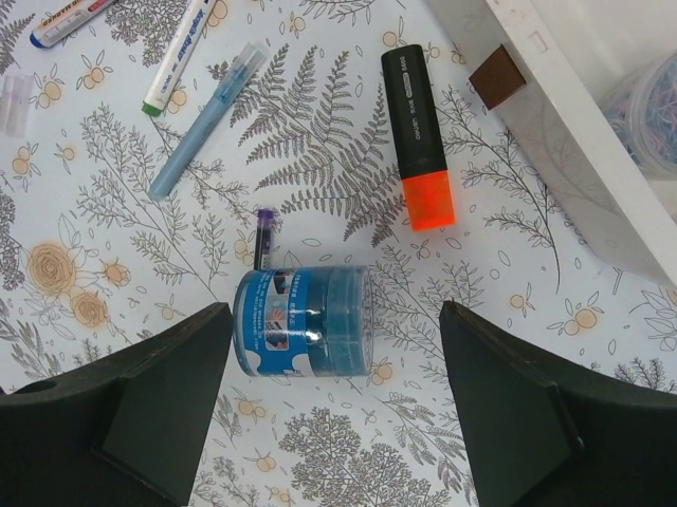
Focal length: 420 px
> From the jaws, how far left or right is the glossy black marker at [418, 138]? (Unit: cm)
4.6 cm right.
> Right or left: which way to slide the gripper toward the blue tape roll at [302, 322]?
Left.
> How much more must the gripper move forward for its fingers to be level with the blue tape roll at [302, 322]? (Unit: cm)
3.2 cm.
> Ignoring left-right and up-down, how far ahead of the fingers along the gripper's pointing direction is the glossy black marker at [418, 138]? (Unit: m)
0.124 m.
